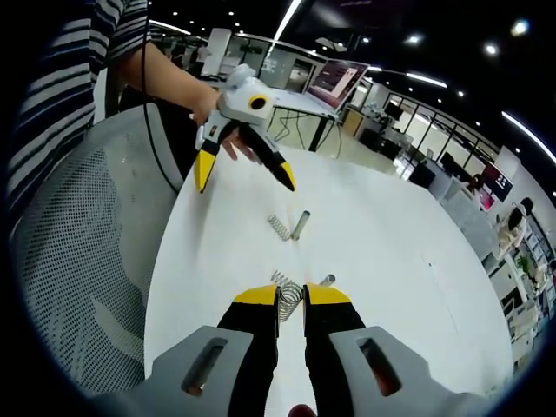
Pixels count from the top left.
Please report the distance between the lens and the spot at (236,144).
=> 0.31 m
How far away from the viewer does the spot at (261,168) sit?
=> 0.46 m
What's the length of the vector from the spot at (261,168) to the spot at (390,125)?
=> 5.35 m
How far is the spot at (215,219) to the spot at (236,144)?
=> 0.14 m
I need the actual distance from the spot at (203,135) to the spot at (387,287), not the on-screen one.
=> 0.38 m
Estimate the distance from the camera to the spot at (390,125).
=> 4.27 m
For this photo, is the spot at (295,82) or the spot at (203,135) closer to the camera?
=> The spot at (203,135)
